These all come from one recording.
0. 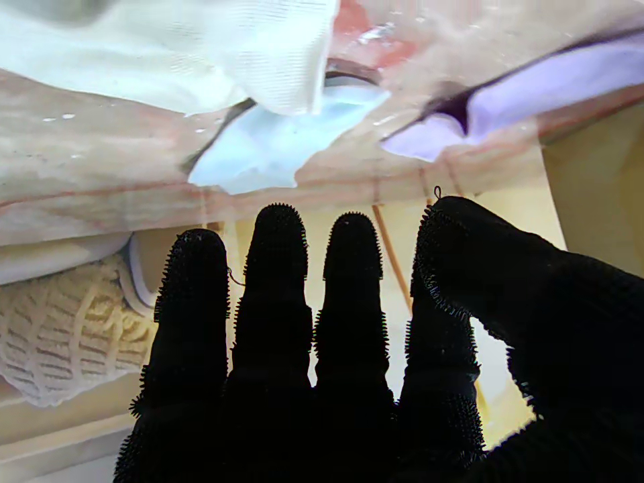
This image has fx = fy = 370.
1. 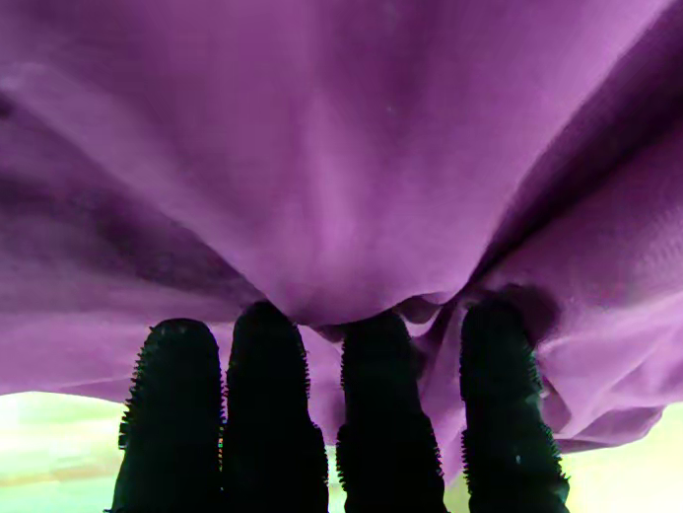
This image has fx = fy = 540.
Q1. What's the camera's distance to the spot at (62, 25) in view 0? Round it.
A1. I'd estimate 0.13 metres.

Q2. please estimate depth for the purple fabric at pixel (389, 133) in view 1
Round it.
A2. Close to 0.09 metres.

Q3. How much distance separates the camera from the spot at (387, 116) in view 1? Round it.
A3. 0.09 metres.

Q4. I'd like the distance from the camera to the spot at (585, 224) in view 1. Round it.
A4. Looks like 0.10 metres.

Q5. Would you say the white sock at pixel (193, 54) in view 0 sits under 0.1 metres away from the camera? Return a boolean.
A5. False

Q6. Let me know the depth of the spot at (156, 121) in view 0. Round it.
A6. Approximately 0.20 metres.

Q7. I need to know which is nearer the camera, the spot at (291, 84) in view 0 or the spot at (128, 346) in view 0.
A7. Closer: the spot at (291, 84) in view 0

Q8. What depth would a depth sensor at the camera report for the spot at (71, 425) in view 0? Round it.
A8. The depth is 0.42 metres.

